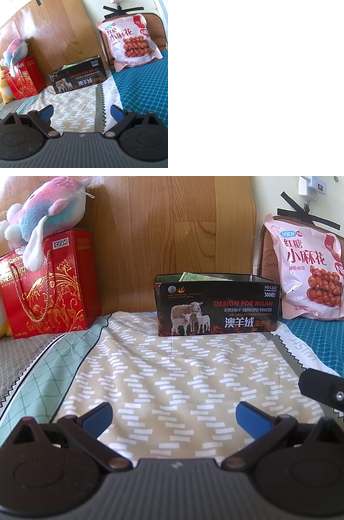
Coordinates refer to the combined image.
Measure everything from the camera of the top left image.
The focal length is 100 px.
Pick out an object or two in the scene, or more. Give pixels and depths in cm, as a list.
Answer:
- open black tin (79, 75): 32.6 cm
- brown cushion (153, 23): 31.8 cm
- pink snack bag (129, 42): 30.1 cm

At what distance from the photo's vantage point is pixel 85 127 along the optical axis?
164 millimetres

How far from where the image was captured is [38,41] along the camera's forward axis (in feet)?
1.466

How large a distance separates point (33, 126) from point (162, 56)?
0.451 m

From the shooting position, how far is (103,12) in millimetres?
362

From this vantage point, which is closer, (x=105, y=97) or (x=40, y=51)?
(x=105, y=97)

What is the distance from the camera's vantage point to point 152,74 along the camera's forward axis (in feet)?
0.743

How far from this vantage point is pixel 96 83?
330 mm

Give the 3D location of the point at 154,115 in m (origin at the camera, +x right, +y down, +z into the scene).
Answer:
(0.068, 0.031, 0.071)

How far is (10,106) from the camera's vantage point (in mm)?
418

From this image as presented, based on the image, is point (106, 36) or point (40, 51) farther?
point (40, 51)

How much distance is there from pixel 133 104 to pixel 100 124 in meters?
0.072

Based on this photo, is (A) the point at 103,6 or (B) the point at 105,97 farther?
(A) the point at 103,6

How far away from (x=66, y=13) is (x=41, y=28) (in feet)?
0.517

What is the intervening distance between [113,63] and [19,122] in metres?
0.452

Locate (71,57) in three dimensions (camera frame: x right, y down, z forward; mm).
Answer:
(-66, -133, 478)

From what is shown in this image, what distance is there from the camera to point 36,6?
0.357 m

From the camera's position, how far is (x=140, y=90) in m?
0.197
